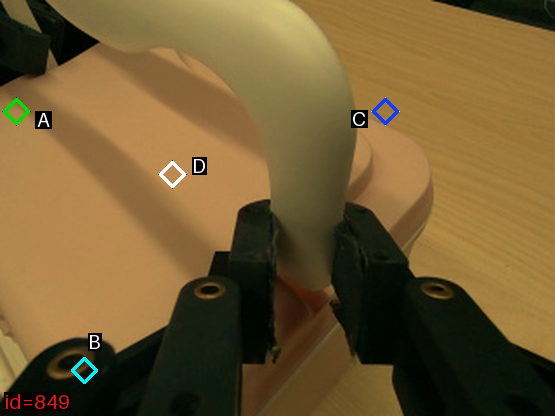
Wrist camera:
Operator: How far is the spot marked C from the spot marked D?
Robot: 28 cm.
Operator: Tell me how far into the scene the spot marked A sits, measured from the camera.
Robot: 19 cm.
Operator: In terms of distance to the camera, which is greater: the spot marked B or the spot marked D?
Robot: The spot marked D.
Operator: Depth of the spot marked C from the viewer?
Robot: 38 cm.
